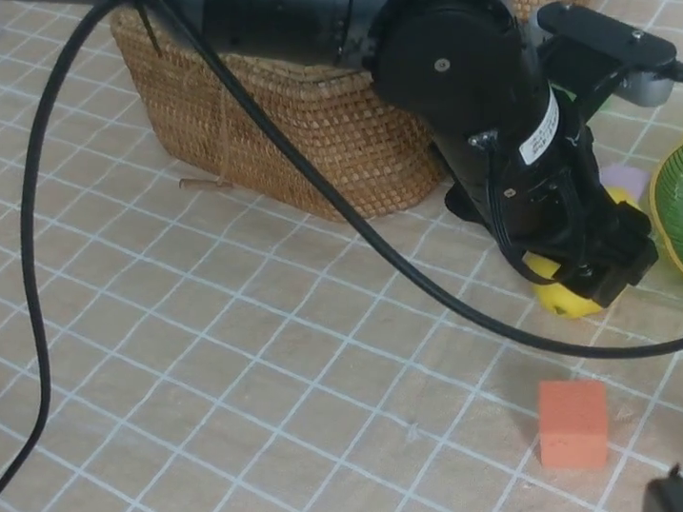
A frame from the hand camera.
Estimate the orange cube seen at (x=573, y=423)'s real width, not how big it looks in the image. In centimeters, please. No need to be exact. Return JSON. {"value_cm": 4}
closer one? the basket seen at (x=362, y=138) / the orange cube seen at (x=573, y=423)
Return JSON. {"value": "orange cube"}
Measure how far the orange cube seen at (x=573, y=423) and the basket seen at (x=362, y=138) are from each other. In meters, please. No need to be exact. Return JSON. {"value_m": 0.25}
